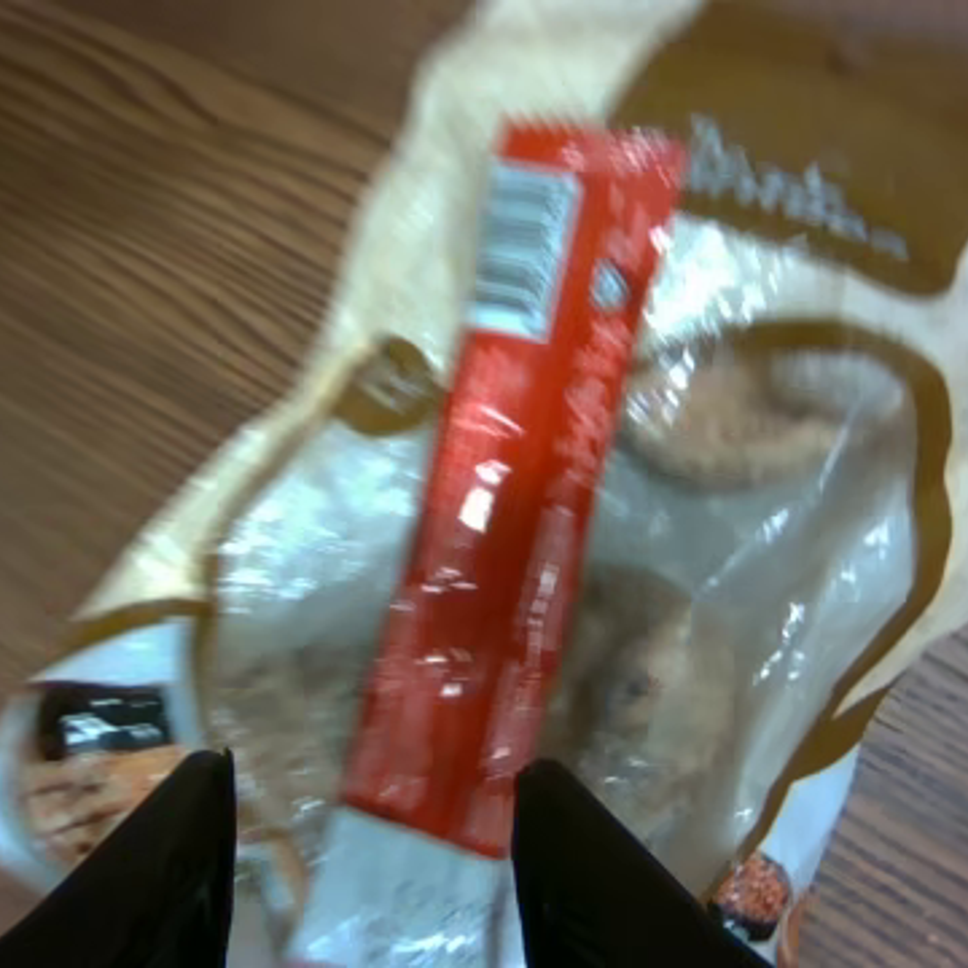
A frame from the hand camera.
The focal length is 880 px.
the thin red packet at x=584, y=178 left-right offset (cm) = right: 3.5
the snack pouch at x=947, y=297 L/R = right
the snack pouch at x=947, y=297 observed depth (cm) = 14.1
